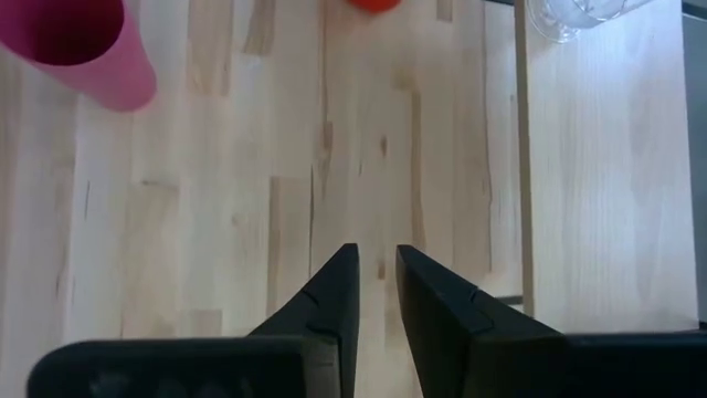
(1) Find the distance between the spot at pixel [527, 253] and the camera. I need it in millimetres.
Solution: 298 mm
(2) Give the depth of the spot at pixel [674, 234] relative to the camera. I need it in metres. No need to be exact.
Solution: 0.34 m
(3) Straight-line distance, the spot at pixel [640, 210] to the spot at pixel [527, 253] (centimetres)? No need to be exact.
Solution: 13 cm
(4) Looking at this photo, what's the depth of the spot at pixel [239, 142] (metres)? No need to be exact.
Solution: 0.37 m
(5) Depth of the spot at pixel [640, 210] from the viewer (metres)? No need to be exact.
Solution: 0.33 m
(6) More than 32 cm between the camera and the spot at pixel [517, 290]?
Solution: Yes
